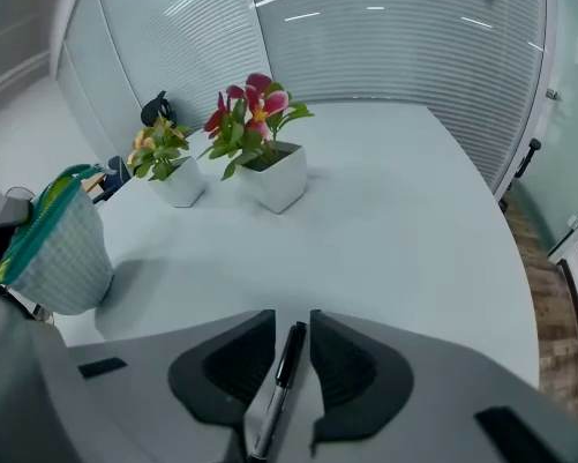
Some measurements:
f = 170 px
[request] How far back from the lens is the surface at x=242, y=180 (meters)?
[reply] 0.202 meters
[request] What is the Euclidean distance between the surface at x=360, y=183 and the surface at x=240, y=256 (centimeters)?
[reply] 18.4 centimeters
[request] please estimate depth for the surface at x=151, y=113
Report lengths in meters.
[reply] 0.773 meters
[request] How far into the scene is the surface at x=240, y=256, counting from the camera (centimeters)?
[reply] 18.7 centimeters
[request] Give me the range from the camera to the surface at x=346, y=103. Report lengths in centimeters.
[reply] 53.3 centimeters
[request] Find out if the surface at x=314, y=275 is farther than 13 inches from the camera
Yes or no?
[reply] no
